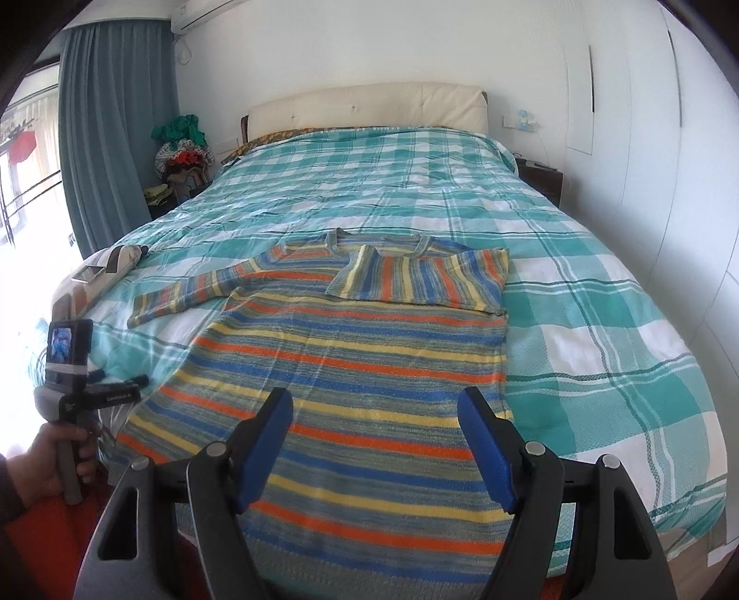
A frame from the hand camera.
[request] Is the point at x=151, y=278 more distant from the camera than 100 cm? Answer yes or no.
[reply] no
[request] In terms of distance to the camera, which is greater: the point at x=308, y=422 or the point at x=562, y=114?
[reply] the point at x=562, y=114
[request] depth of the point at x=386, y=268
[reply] 42.4 cm
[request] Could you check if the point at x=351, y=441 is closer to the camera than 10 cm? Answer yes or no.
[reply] no
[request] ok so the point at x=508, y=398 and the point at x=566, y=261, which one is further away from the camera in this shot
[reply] the point at x=566, y=261
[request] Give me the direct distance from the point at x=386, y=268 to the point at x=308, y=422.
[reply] 26.6 cm
